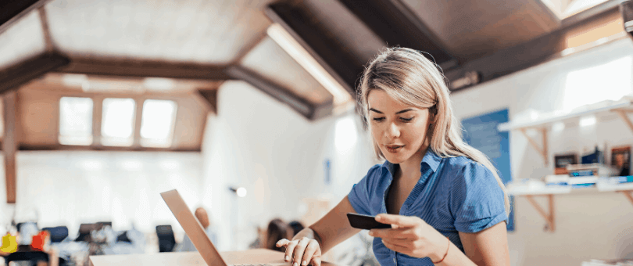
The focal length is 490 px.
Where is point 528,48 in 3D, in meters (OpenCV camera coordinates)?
(1.72, -0.69, 3.97)

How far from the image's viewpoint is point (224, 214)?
10336 mm

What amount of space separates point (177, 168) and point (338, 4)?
8.55m

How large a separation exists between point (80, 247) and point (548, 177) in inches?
252

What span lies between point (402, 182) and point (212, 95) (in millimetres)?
10070

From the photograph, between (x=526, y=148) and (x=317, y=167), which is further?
(x=317, y=167)

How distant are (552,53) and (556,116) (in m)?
0.65

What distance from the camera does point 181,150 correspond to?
12641 mm

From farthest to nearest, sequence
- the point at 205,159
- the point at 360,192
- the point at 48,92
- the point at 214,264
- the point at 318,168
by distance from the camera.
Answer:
1. the point at 205,159
2. the point at 48,92
3. the point at 318,168
4. the point at 360,192
5. the point at 214,264

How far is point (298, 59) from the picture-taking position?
702 cm

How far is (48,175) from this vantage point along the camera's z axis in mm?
11336

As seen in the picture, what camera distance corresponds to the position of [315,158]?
774cm

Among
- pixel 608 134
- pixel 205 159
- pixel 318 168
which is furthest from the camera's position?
pixel 205 159

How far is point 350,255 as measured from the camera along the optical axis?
6.51 metres

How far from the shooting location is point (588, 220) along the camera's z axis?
3.38 m

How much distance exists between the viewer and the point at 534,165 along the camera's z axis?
384 centimetres

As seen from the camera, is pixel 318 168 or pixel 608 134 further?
pixel 318 168

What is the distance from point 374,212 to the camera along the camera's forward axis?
4.74ft

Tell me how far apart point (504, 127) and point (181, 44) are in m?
5.26

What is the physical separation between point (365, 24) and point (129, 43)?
3961mm

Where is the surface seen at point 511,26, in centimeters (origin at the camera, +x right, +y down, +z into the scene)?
(159, -87, 400)

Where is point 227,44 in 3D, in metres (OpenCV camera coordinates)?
(-1.38, -1.37, 7.56)

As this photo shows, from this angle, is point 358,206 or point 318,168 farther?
point 318,168
